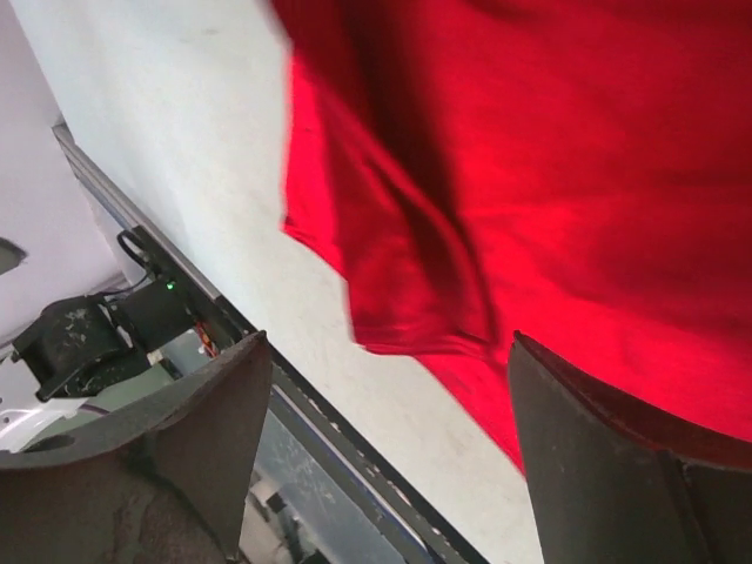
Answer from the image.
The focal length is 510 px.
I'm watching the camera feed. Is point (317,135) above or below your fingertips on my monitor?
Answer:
above
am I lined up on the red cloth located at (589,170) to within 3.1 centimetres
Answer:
no
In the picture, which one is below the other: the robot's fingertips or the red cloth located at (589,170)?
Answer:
the robot's fingertips
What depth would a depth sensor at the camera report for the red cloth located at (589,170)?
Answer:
around 13.1 centimetres
